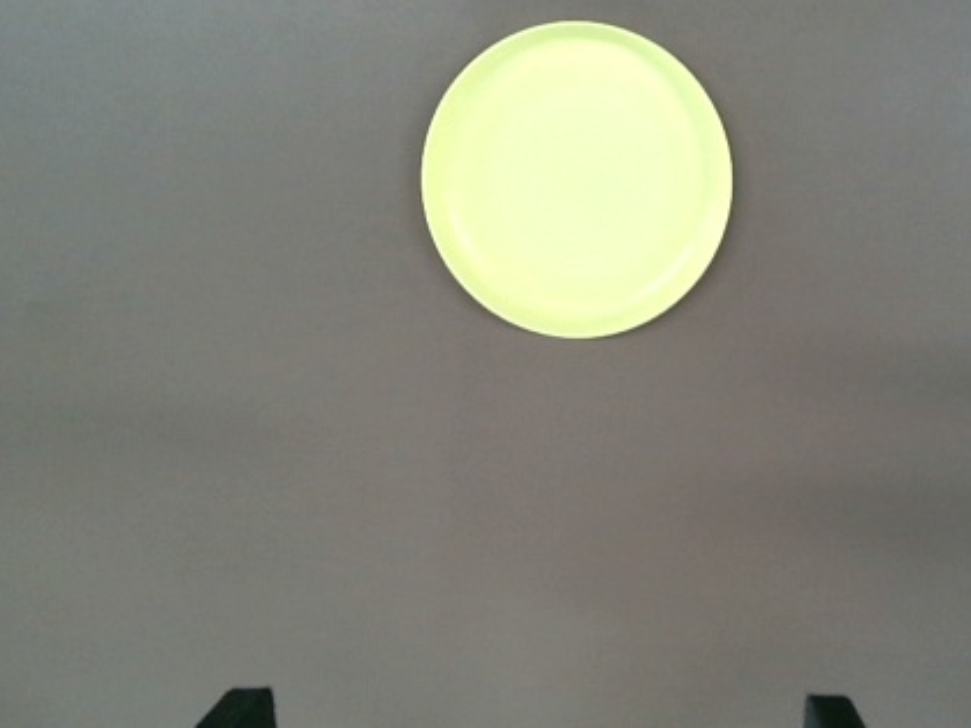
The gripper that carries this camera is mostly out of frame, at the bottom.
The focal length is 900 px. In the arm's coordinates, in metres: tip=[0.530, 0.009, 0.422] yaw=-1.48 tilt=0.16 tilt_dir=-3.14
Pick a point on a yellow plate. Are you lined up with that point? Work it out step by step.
Yellow plate: pixel (573, 156)
Going straight down, the gripper lands at: (593, 307)
Offset right in the image: about -0.011 m
Offset up in the image: about 0.092 m
Image right, in the arm's axes = (cos(yaw), sin(yaw)) = (cos(-1.48), sin(-1.48)) = (0.091, -0.996)
Image up, in the arm's axes = (-sin(yaw), cos(yaw)) = (0.996, 0.091)
Move = offset right * image right + offset up * image up = -0.011 * (0.091, -0.996) + 0.092 * (0.996, 0.091) = (0.091, 0.019) m
Goal = tip + move = (0.530, 0.009) + (0.091, 0.019) = (0.621, 0.028) m
Length of the move = sqrt(0.091^2 + 0.019^2) = 0.093 m
Lined up (within 0.02 m)? 0.093 >= 0.02, so no
